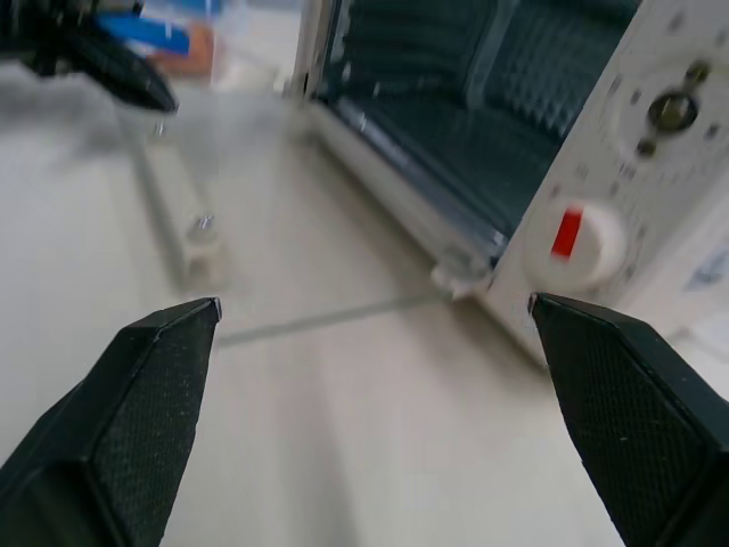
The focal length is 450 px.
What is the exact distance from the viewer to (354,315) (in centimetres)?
24.5

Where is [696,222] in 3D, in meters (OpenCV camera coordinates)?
(0.127, -0.019, 0.167)

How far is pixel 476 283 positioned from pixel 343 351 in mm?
79

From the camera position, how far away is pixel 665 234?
6.80 inches

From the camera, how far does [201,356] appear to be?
91 mm

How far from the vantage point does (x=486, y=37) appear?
44.5 centimetres

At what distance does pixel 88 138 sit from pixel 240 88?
191 millimetres

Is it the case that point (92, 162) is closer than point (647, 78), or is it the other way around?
point (647, 78)

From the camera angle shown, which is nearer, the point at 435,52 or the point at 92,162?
the point at 92,162

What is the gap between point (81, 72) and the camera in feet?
0.97

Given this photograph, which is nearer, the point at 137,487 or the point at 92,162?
the point at 137,487

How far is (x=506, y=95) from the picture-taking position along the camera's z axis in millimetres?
452

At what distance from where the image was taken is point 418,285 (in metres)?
0.27

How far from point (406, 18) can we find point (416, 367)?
1.020 feet

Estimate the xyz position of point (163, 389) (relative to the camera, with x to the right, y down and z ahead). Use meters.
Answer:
(-0.032, 0.019, 0.073)

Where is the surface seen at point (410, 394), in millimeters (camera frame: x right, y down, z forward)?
(25, 58, 211)

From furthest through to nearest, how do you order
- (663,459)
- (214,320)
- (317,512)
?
(317,512) > (214,320) > (663,459)

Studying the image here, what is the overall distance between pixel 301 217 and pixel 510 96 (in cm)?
27.7

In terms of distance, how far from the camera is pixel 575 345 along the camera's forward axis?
8.4cm

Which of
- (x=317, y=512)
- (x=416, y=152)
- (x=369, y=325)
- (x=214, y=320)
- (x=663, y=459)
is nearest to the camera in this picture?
(x=663, y=459)

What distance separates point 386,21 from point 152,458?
39.2cm

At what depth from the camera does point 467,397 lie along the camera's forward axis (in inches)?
8.52

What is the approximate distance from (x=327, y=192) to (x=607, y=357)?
0.28m
